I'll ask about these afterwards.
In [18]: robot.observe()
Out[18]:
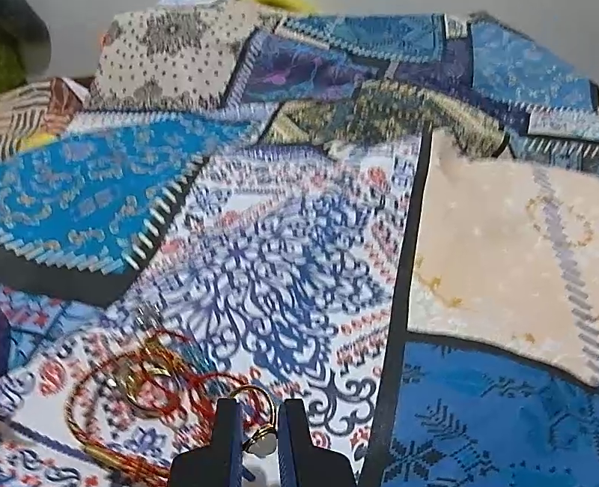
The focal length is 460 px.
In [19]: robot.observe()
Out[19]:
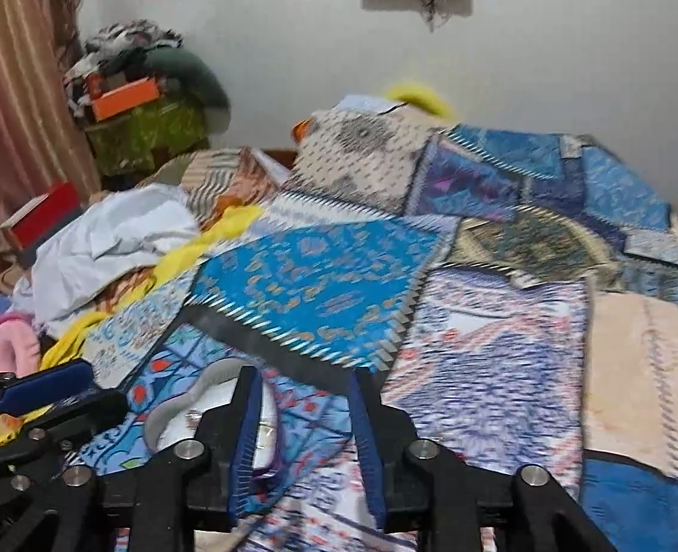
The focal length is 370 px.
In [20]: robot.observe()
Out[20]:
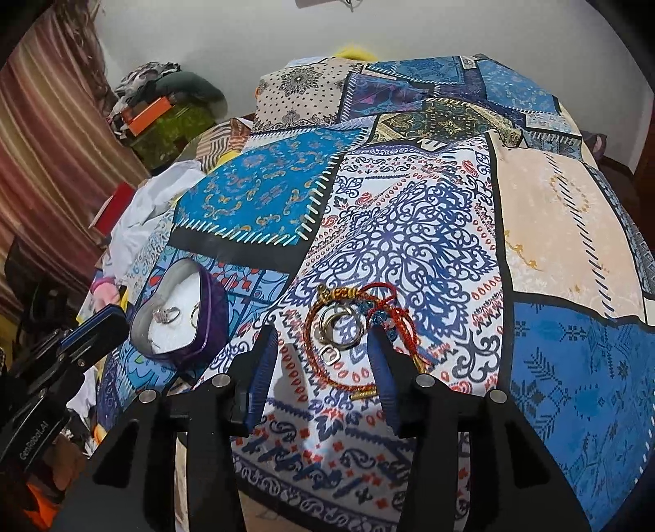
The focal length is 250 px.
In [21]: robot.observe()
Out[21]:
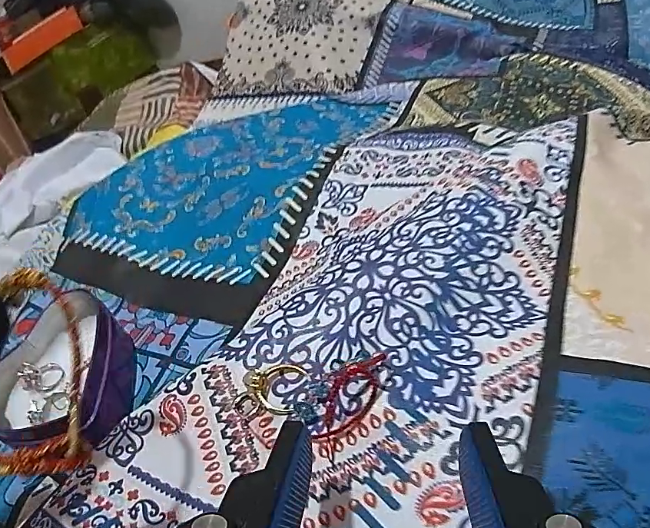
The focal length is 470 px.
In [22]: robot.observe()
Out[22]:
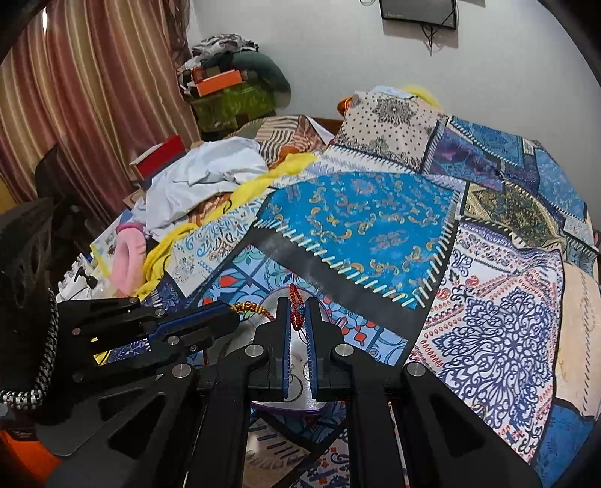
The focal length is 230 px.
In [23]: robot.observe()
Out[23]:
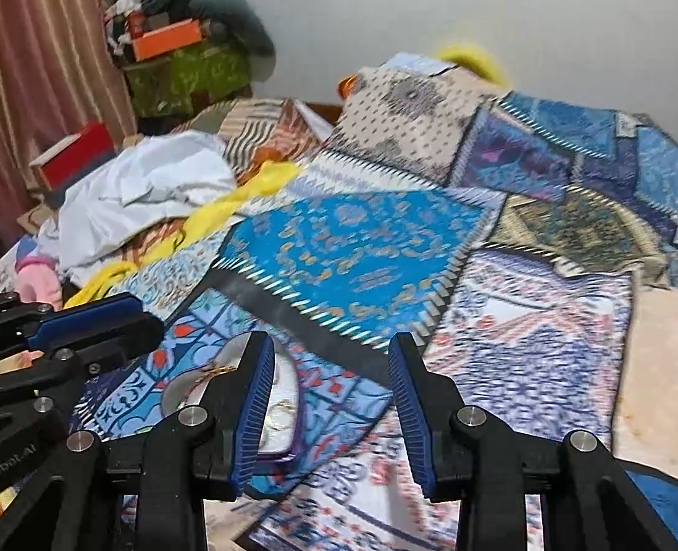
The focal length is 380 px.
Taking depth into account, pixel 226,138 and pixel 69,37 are 1134 mm apart.
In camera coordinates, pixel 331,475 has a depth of 195 mm.
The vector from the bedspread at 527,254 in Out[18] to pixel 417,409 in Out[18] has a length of 150 mm.
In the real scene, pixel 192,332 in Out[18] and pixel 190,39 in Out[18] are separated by 553 mm, point to point.
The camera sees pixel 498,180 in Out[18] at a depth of 316 mm.
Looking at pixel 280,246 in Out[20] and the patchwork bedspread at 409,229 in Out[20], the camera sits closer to the patchwork bedspread at 409,229 in Out[20].
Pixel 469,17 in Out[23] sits 1106 mm from the camera.
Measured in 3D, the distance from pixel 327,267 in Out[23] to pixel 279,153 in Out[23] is 692 mm.
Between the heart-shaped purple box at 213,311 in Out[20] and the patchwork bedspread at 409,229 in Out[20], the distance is 153 mm.
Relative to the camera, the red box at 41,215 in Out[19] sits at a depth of 888 mm.
